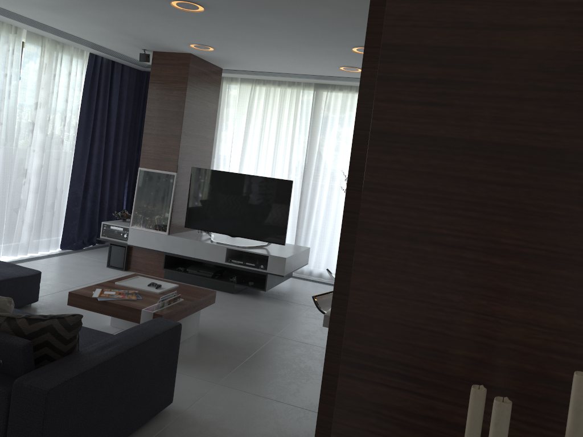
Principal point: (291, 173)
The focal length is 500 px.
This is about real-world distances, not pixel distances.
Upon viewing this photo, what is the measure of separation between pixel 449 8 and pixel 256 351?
3601mm

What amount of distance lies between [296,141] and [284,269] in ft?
7.17

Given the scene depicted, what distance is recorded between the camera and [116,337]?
2.50 meters

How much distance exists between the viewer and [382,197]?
0.71 meters

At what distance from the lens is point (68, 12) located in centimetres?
443

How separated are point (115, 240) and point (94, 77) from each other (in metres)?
2.21

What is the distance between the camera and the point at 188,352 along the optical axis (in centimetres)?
370

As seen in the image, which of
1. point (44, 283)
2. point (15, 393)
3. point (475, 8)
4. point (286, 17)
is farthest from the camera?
point (44, 283)

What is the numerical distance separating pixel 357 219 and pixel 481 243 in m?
1.76

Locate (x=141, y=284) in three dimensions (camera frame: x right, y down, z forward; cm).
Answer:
(-122, 90, 408)

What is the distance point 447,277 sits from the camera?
68cm

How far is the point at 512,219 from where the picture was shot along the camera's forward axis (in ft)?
2.16

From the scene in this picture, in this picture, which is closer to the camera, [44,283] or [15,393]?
[15,393]

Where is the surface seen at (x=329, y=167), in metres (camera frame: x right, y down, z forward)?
(0.50, -0.08, 6.64)

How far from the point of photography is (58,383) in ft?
6.53

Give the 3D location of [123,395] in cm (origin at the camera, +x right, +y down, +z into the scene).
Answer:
(-80, 106, 241)

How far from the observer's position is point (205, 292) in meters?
4.09

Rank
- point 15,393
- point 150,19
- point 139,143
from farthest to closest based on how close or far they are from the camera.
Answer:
point 139,143 > point 150,19 > point 15,393

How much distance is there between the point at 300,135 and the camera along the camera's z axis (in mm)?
6757

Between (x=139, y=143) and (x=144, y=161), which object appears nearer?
(x=144, y=161)

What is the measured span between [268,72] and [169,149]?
61.4 inches

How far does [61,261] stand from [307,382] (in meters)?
3.73

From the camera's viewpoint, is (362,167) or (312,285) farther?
(312,285)
